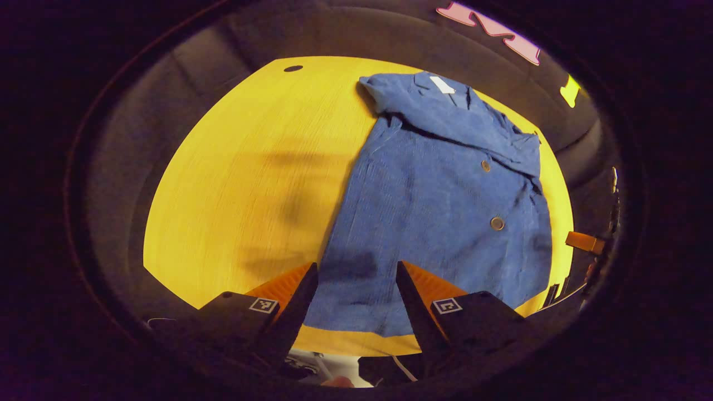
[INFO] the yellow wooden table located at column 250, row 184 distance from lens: 0.203 meters
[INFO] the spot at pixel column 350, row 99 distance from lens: 0.280 meters
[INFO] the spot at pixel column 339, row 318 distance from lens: 0.148 meters
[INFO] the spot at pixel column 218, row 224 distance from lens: 0.179 meters
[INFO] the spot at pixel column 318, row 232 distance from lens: 0.189 meters
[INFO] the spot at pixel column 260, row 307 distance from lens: 0.069 meters
